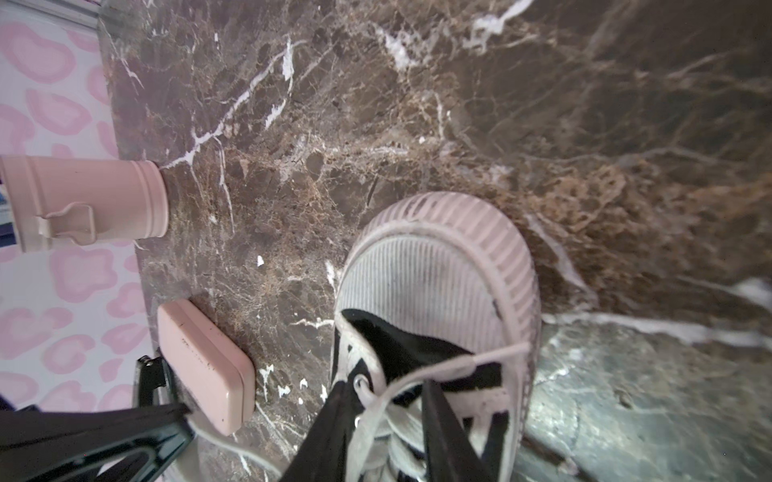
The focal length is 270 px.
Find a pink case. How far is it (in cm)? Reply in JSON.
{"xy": [213, 367], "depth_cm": 25.0}
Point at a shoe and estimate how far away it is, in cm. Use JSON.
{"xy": [438, 295], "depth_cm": 9.4}
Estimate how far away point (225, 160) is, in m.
0.24
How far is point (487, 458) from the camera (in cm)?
9.3
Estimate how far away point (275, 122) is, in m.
0.19
